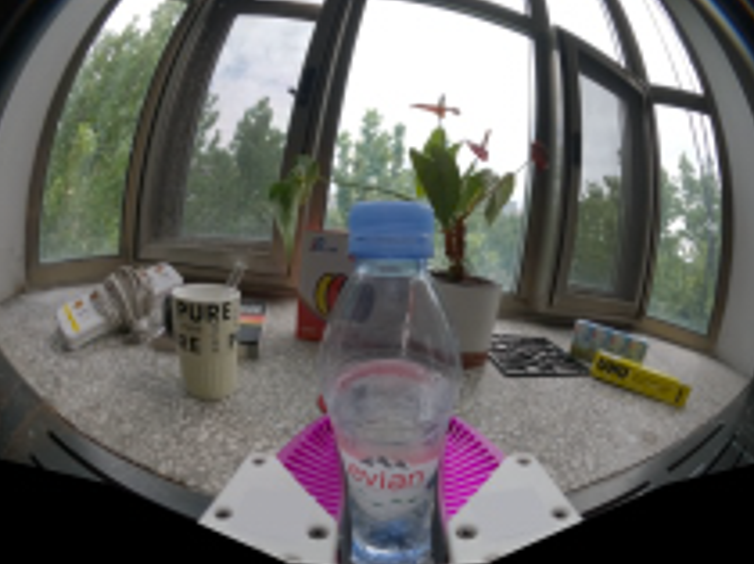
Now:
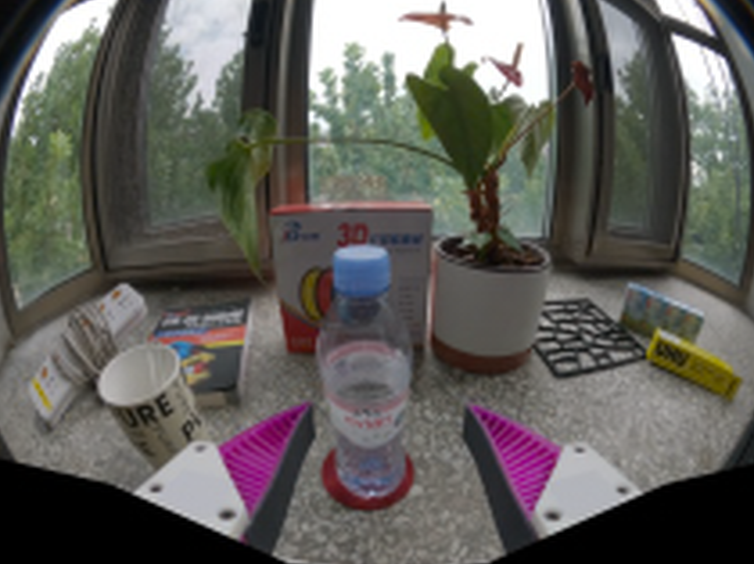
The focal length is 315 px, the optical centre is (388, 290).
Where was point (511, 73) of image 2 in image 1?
[480, 152]
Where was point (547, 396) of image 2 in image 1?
[495, 384]
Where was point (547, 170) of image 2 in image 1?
[519, 235]
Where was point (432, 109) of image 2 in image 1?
[424, 173]
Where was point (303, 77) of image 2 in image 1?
[333, 138]
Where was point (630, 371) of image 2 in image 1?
[572, 380]
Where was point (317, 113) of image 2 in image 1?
[339, 169]
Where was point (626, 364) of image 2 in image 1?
[570, 376]
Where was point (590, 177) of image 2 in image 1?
[554, 240]
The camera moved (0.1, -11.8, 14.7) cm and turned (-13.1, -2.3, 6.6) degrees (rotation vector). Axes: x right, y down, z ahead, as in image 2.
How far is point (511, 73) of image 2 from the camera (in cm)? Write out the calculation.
Same point in image 1: (480, 152)
Lens distortion: too large to triangulate
Depth ≈ 28.7 cm
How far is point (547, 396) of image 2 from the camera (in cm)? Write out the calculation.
Same point in image 1: (495, 384)
Lens distortion: too large to triangulate
Depth ≈ 35.6 cm
